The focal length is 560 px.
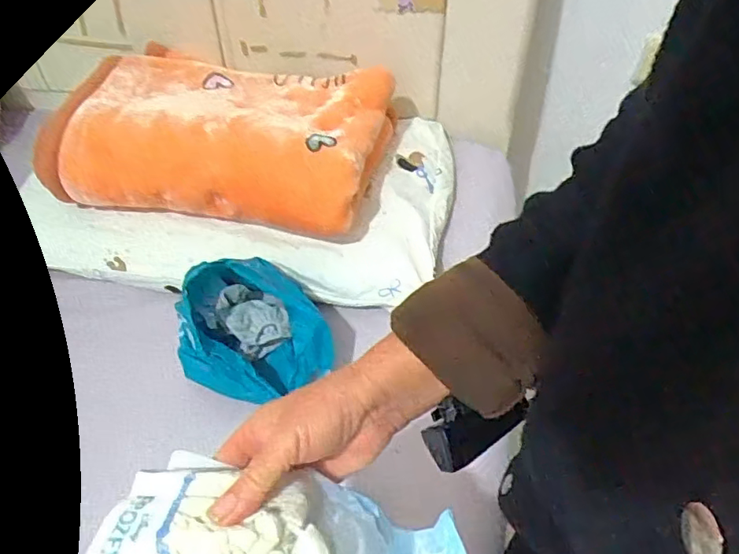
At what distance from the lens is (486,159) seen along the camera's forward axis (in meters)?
1.05

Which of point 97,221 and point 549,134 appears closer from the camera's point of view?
point 97,221

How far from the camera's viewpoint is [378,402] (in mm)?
343

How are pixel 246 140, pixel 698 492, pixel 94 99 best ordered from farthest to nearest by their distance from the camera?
pixel 94 99
pixel 246 140
pixel 698 492

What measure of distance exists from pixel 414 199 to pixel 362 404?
567 mm

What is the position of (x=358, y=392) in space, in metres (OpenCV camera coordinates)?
(-0.007, 0.069, 0.336)

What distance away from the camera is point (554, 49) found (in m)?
0.97

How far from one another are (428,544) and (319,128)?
1.828 feet

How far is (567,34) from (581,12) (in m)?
0.04

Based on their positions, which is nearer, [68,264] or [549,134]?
[68,264]

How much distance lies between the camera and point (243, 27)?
107.4cm

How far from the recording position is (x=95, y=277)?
0.83m

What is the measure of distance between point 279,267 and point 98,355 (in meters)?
0.32

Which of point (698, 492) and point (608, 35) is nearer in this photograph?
point (698, 492)

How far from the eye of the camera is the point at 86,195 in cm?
79.4

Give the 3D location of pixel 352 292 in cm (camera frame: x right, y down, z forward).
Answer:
(-2.5, 2.2, 80.5)

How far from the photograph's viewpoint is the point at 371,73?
0.80 m

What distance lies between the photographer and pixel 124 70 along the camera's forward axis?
0.84 metres

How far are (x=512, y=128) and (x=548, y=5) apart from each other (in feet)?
0.70

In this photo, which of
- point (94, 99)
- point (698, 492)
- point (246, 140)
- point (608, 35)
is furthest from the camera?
point (608, 35)

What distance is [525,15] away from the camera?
88.3cm

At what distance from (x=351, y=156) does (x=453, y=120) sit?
0.29 m

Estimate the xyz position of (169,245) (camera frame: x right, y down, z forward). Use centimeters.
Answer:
(-29.3, -4.6, 82.3)
